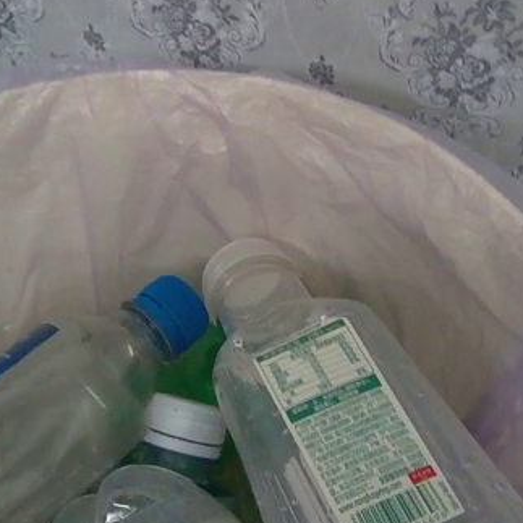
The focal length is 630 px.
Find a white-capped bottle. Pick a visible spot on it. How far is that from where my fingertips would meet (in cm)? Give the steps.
Where the fingertips would meet: at (257, 437), depth ≈ 9.3 cm
White-capped bottle: at (374, 488), depth ≈ 15.0 cm
Forward = object depth − fingertip depth = 15.0 − 9.3 = 5.7 cm
Right of the fingertips ≈ 2.9 cm
Down from the fingertips ≈ 3.4 cm
Straight-line distance = √(forward² + right² + down²) = √(5.7² + 2.9² + 3.4²) = 7.2 cm
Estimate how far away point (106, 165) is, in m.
0.241
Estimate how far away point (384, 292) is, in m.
0.221
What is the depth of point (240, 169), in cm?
22.9
